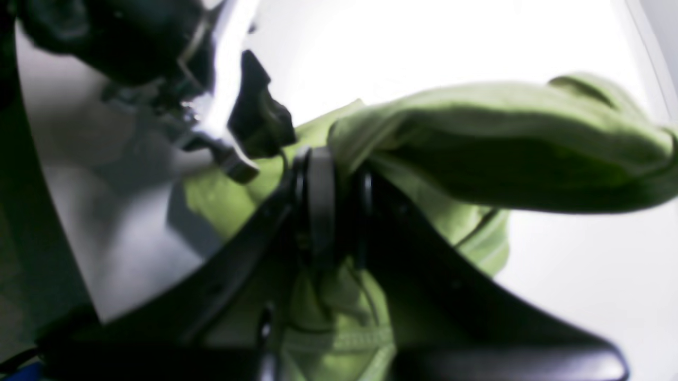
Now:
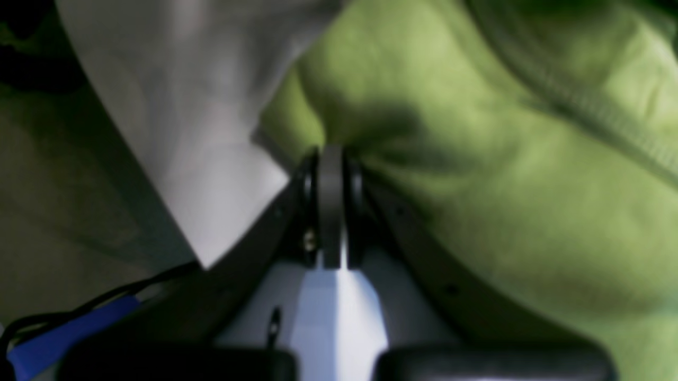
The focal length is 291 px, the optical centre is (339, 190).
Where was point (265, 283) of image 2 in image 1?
on the gripper
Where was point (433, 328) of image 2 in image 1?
on the gripper
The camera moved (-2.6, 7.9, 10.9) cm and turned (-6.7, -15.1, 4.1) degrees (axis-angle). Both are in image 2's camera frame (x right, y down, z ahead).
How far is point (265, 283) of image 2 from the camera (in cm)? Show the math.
In image 1: it moves with the camera, so can't triangulate
Depth by eye ≈ 6.1 cm
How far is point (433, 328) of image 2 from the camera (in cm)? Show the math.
In image 1: it moves with the camera, so can't triangulate
Depth by eye ≈ 5.5 cm
